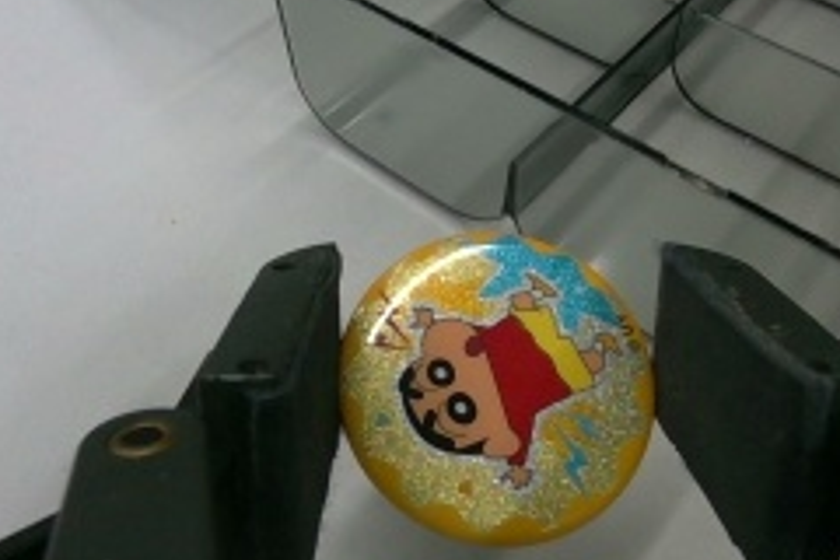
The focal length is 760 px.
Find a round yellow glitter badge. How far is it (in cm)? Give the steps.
Position in the image: (495, 379)
Edges: (344, 390), (652, 390)
Apparent size = 652 − 344 = 308 px
Real size ≈ 3.7 cm
Depth = focal length × real size ÷ apparent size = 760 × 3.7 ÷ 308 = 9.1 cm
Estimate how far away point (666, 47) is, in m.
0.166
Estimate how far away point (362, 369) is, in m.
0.089
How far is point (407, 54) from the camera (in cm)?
13.4
